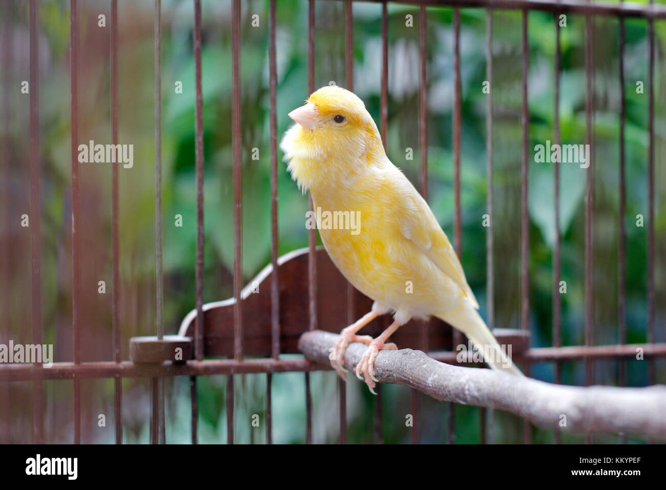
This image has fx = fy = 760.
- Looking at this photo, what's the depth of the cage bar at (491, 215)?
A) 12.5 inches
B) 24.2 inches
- A)
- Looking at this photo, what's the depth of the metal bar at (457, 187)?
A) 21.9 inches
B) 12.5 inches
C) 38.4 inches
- B)
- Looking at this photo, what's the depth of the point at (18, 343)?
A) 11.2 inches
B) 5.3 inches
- A)
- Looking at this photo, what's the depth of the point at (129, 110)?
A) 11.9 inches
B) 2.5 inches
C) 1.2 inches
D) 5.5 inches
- A)
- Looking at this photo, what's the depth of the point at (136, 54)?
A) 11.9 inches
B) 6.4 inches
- A)
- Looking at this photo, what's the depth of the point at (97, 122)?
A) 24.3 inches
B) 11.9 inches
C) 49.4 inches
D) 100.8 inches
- B)
